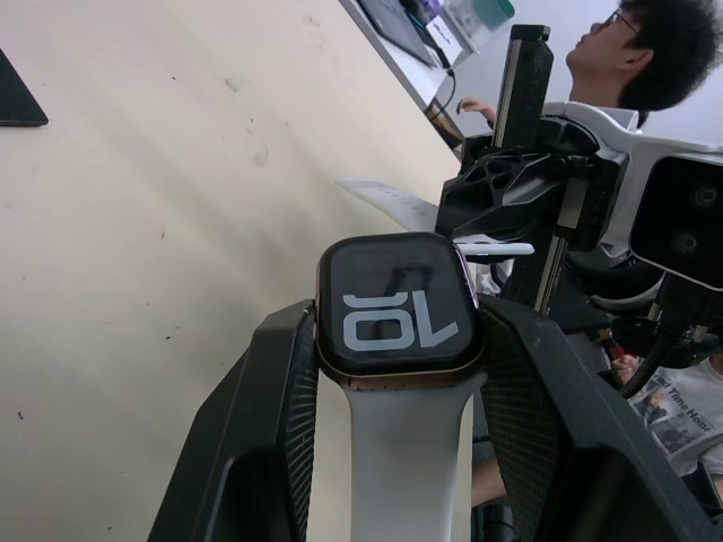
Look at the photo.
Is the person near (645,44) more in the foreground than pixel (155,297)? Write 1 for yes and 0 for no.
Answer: 0
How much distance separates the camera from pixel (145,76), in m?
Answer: 0.217 m
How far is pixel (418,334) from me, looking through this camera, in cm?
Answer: 8.8 cm
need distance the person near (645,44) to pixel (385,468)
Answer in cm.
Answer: 105.7 cm
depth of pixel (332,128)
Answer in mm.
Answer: 359 mm
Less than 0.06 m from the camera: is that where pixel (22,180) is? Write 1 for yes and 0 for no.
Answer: 0
